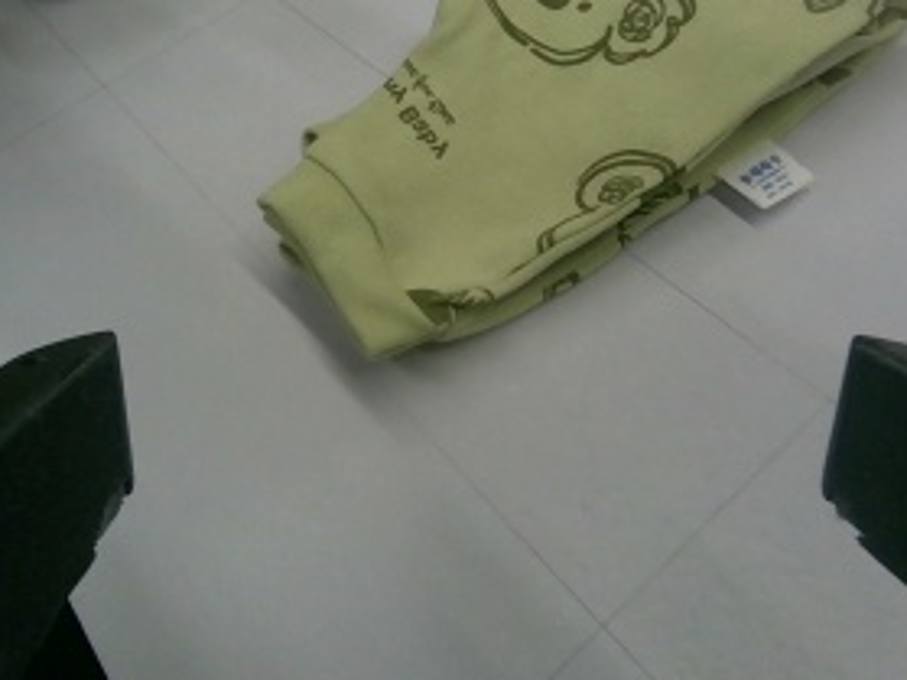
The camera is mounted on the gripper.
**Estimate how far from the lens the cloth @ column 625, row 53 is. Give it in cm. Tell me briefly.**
I'd estimate 24.6 centimetres.

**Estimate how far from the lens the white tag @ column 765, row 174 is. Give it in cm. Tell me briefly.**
I'd estimate 23.7 centimetres.

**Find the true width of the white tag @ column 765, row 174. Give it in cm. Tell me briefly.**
2.1 centimetres or so.

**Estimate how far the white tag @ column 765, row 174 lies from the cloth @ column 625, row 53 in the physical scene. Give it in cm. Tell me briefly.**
About 6.3 centimetres, straight-line.

